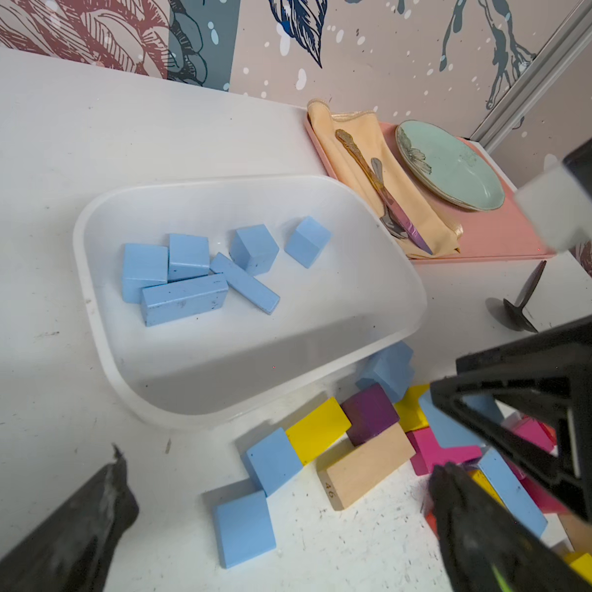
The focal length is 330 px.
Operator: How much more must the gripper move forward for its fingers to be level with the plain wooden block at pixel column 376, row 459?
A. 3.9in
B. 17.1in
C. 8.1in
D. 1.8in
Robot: A
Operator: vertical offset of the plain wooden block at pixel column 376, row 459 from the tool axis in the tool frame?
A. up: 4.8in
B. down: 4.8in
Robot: B
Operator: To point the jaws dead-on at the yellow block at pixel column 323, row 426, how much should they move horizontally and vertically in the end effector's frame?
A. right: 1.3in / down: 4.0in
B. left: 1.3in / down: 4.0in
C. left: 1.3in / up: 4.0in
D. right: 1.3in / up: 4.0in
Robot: A
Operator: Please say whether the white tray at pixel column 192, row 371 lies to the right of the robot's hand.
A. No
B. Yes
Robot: A
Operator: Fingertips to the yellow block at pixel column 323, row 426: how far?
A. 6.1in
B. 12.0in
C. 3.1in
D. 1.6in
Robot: A
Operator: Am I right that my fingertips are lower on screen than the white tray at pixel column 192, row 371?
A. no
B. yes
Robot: B
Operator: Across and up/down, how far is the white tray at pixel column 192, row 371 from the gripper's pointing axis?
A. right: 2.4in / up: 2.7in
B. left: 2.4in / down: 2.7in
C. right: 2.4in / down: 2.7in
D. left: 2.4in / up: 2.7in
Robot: B
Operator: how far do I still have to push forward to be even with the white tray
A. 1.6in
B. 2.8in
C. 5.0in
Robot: C
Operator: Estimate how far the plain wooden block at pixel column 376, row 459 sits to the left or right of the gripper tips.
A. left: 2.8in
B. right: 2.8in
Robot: B
